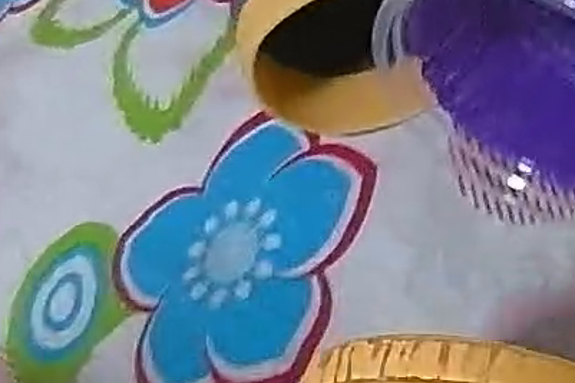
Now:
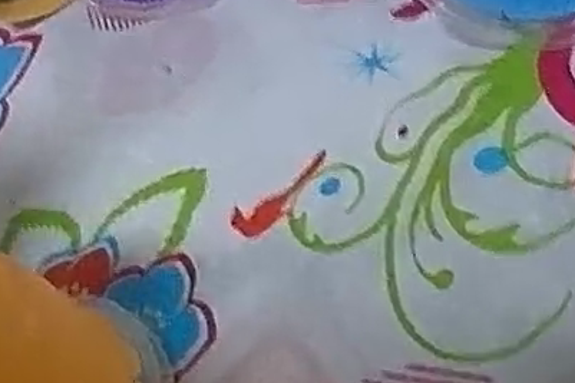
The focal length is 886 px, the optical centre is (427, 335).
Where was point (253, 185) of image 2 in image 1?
out of view
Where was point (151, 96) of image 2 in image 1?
out of view
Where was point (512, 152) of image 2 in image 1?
out of view
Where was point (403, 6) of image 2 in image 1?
out of view
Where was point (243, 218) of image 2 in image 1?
out of view
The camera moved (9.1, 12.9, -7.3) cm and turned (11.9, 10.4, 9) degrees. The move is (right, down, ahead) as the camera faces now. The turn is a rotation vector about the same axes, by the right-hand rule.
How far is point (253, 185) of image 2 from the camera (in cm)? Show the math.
In image 1: out of view, so can't triangulate
Estimated depth ≈ 23.4 cm
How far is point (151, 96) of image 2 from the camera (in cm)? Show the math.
In image 1: out of view, so can't triangulate
Estimated depth ≈ 26.8 cm
